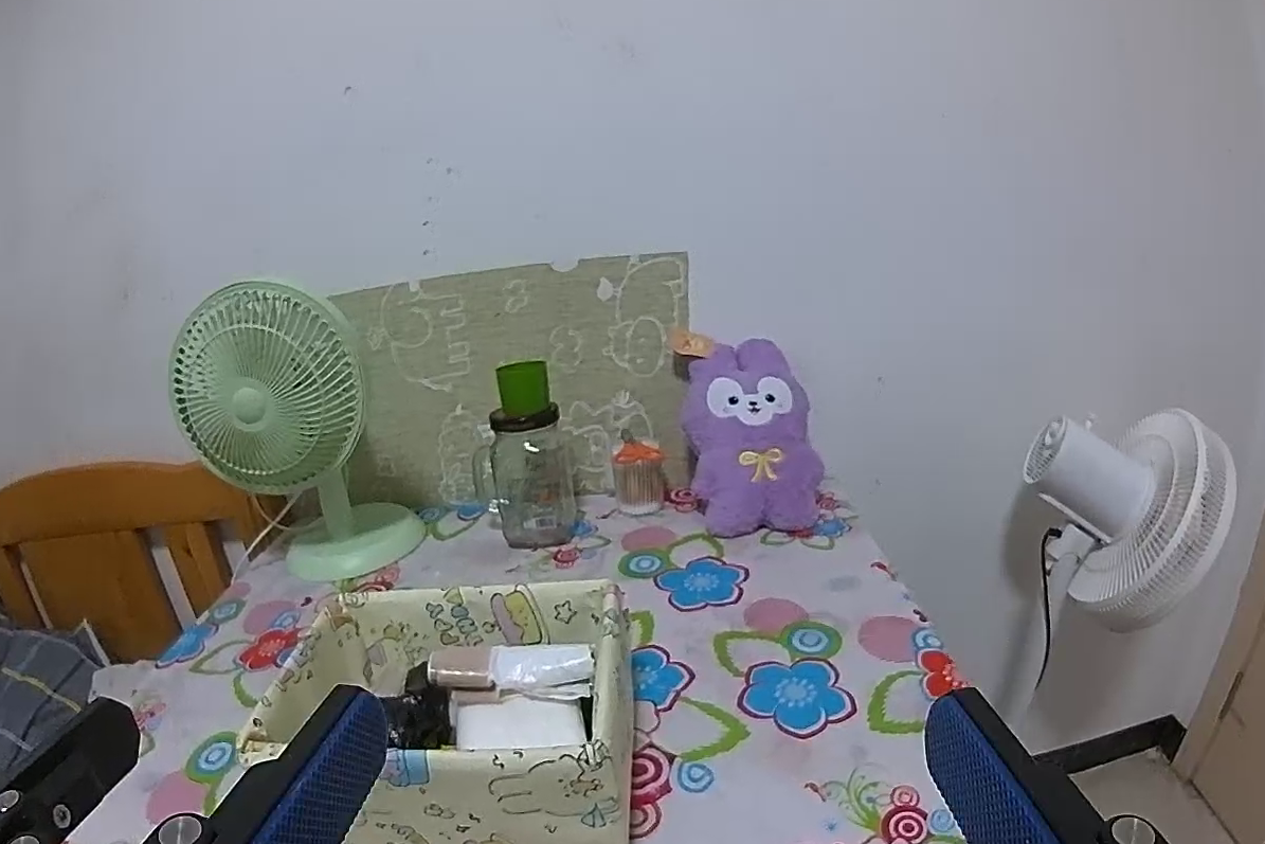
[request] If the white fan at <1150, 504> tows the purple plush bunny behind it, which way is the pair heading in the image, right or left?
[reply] right
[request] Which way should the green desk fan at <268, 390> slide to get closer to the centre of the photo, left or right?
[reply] right
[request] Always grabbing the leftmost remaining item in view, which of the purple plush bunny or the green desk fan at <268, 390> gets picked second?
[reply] the purple plush bunny
